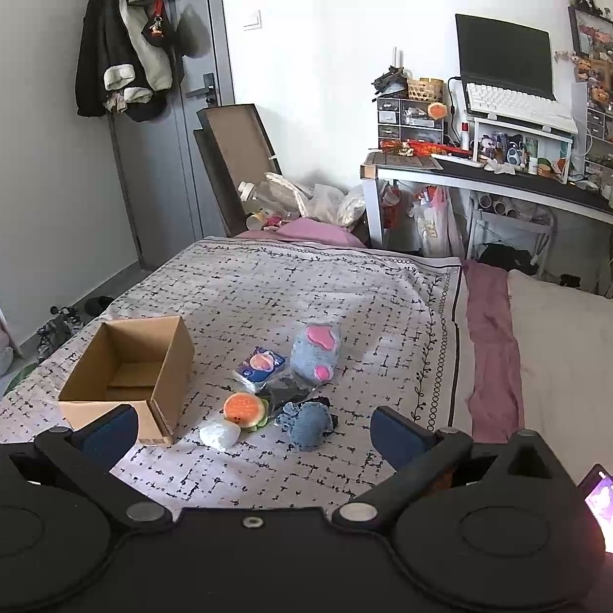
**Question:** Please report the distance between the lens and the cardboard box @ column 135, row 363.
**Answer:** About 25.2 inches.

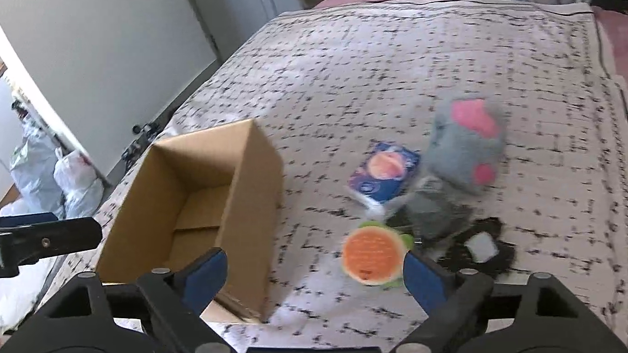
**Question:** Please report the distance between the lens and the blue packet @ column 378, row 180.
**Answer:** About 13.2 inches.

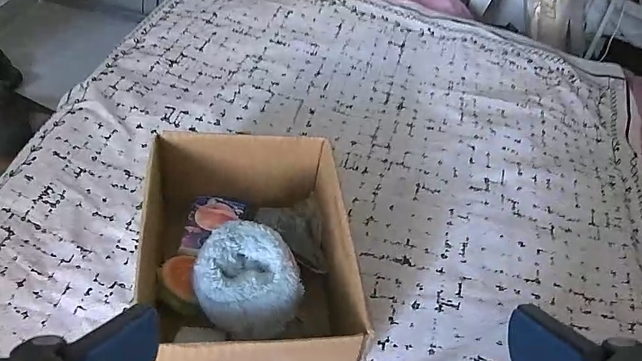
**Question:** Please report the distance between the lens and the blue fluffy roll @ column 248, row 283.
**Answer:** About 14.4 inches.

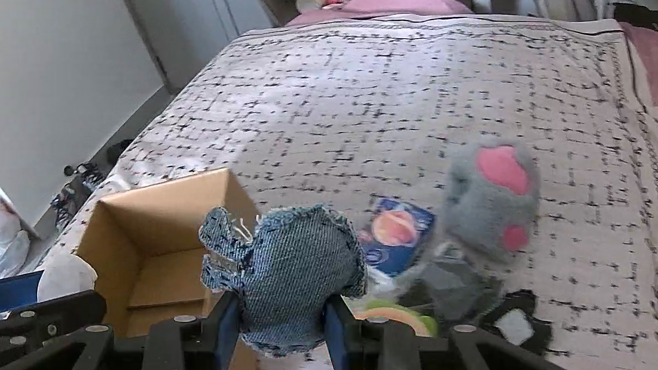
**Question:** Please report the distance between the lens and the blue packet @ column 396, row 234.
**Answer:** About 12.9 inches.

